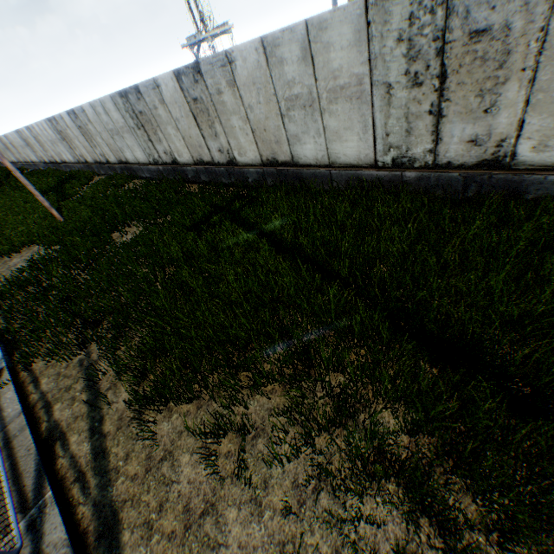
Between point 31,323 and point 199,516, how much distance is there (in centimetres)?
727

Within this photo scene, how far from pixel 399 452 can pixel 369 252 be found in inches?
130

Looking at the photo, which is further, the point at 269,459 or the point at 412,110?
the point at 412,110

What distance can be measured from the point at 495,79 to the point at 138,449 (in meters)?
7.90

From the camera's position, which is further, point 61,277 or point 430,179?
point 61,277

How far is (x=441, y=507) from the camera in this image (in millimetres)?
2732

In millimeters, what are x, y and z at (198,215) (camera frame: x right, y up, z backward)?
(-2530, 1999, -8945)

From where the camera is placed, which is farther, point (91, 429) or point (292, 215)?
point (292, 215)

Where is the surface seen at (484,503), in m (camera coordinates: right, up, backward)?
(2.00, -2.18, -2.67)

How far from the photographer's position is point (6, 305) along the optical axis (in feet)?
26.7

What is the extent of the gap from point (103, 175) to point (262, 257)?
18.4m

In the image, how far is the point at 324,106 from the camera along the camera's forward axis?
20.5ft

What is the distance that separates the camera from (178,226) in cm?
864

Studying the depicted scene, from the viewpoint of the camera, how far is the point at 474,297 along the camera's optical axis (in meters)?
4.05

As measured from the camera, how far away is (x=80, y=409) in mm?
5020

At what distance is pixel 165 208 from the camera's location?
10.5 meters

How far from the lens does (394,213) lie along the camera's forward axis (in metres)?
5.72

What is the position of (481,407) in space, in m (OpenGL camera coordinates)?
(2.23, -1.42, -3.02)

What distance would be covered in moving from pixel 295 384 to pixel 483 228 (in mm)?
4385

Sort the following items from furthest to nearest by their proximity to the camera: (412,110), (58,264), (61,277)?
(58,264) → (61,277) → (412,110)

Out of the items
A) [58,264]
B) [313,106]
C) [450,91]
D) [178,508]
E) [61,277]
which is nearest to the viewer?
[178,508]

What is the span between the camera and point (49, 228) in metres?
12.4

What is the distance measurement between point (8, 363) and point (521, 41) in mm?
11358
